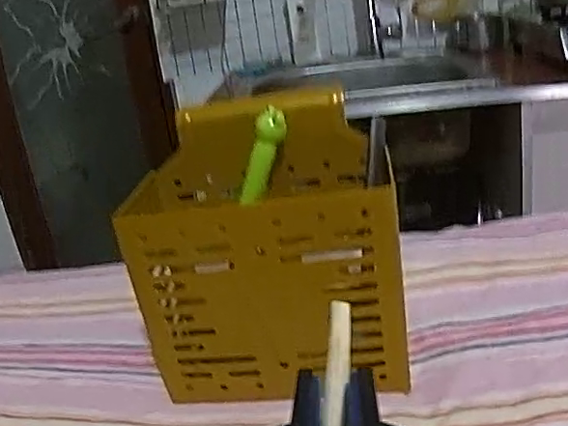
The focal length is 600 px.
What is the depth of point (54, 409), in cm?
35.4
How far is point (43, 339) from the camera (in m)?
0.430
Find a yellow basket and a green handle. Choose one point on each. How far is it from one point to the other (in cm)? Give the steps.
Yellow basket: at (234, 285), depth: about 32.1 cm
Green handle: at (271, 124), depth: about 34.6 cm
Offset in the image plane: about 9.4 cm
Depth offset = 34.6 - 32.1 = 2.5 cm
Straight-line distance = sqrt(offset in the image plane^2 + depth offset^2) = sqrt(9.4^2 + 2.5^2) = 9.7 cm
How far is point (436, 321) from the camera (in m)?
0.399
